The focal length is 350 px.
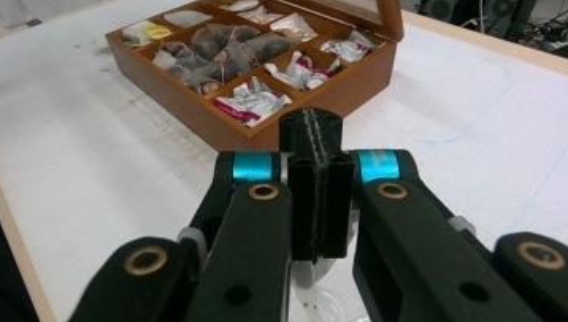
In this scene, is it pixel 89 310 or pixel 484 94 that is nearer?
pixel 89 310

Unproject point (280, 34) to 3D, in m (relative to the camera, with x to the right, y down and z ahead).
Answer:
(-0.005, -0.140, 0.377)

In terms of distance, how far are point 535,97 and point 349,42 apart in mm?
200

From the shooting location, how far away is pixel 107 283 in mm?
54

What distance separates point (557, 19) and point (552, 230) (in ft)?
7.640

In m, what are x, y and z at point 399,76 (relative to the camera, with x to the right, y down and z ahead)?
(0.130, -0.095, 0.391)

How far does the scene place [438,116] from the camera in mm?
340

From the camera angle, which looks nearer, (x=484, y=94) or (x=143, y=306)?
(x=143, y=306)

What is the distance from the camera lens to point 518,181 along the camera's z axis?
0.278 metres

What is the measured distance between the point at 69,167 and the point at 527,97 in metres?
0.457

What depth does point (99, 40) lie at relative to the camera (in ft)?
1.616

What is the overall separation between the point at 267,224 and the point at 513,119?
1.151 ft

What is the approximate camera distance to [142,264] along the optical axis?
0.059 metres

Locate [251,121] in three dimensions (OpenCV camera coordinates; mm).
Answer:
(-26, -32, 273)

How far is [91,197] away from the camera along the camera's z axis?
287mm

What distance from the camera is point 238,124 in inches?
10.47

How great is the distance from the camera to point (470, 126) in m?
0.328

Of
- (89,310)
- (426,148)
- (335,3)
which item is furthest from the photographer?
(335,3)

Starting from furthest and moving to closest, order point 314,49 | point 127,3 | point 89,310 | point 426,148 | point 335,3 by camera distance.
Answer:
1. point 127,3
2. point 335,3
3. point 314,49
4. point 426,148
5. point 89,310

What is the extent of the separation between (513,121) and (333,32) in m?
0.197

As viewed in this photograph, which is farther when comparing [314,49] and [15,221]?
[314,49]

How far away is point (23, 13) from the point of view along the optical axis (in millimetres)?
1439

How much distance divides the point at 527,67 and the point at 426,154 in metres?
0.207
